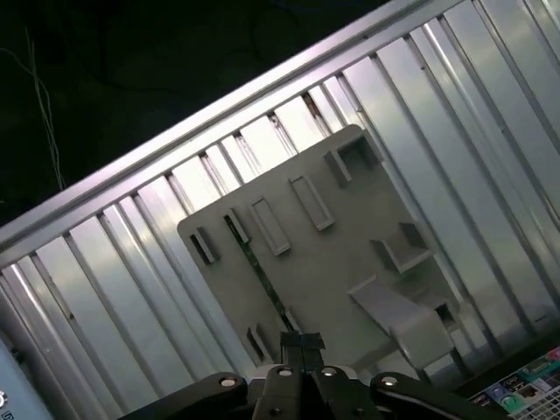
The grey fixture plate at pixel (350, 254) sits 34.1 centimeters from the camera.
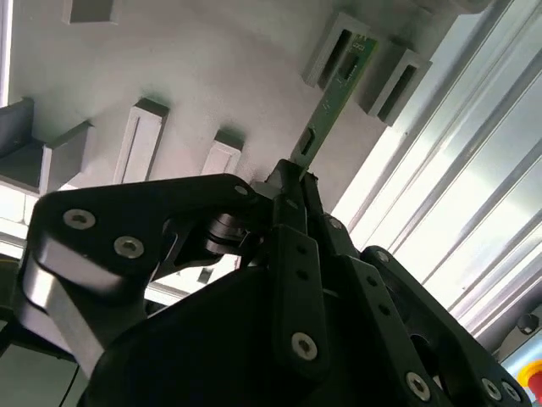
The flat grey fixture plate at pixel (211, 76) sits 18.4 centimeters from the camera.
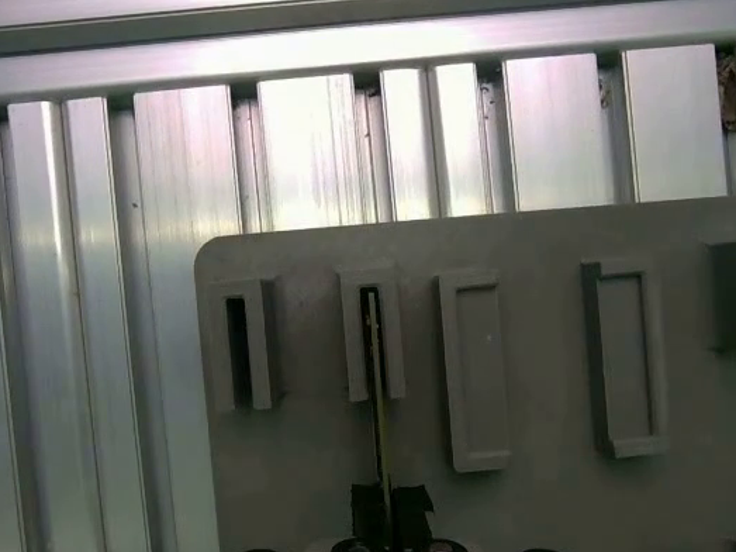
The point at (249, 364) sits 15.5 centimeters from the camera.
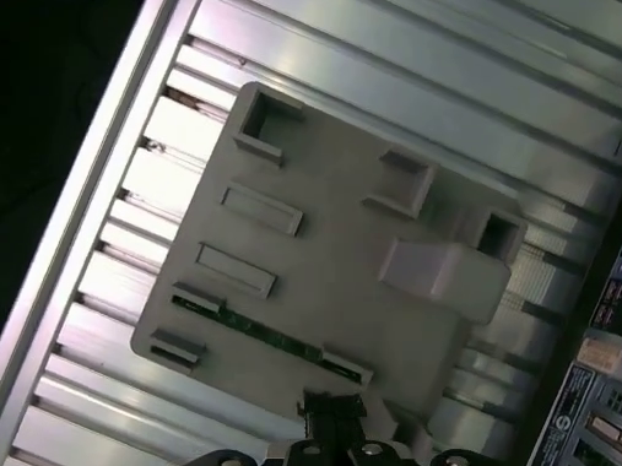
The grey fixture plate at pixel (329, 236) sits 34.0 centimeters from the camera.
